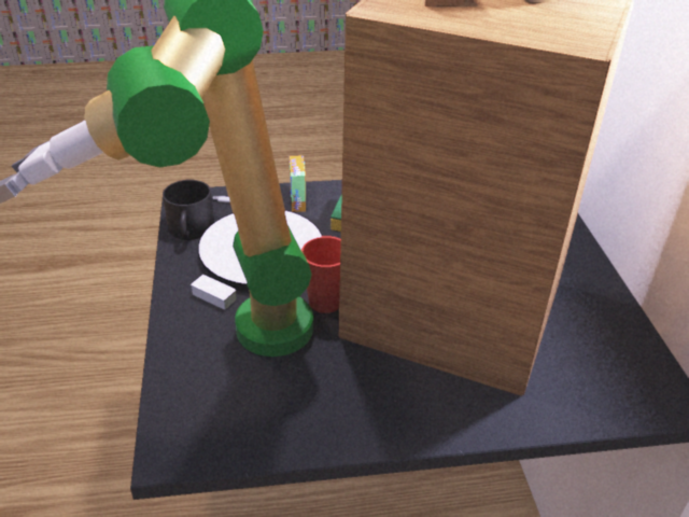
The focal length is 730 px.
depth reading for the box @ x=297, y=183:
144 centimeters
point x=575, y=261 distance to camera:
138 centimeters
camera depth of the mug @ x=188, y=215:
137 centimeters
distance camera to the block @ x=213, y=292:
125 centimeters
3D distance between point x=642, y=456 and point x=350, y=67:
89 centimeters
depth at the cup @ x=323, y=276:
118 centimeters
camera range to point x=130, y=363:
221 centimeters
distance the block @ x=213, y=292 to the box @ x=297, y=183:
31 centimeters
